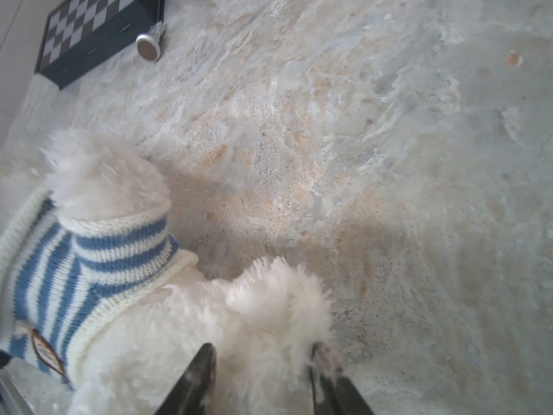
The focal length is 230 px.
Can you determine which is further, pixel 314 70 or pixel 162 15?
pixel 162 15

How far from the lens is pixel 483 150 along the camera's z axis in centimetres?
15.9

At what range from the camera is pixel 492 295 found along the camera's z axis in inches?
5.39

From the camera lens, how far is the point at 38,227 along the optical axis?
0.134 m

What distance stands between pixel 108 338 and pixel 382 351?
0.508 ft

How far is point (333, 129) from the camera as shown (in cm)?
19.9

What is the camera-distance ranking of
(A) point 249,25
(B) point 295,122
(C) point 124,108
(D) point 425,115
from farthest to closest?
(C) point 124,108 → (A) point 249,25 → (B) point 295,122 → (D) point 425,115

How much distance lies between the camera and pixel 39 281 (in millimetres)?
126

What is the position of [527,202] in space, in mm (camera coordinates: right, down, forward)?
(140, -2, 144)

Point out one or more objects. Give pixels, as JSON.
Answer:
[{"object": "teddy bear", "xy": [190, 323]}]

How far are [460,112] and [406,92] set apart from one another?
3.7cm

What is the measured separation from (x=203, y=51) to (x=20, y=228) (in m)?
0.252

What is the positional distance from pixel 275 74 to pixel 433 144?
5.91 inches

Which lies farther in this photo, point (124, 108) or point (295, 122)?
point (124, 108)

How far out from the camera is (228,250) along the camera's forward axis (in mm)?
201

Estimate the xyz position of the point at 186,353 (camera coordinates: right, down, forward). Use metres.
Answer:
(-0.039, 0.059, 0.094)

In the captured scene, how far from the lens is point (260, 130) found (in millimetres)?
225

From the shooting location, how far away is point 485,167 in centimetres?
15.6
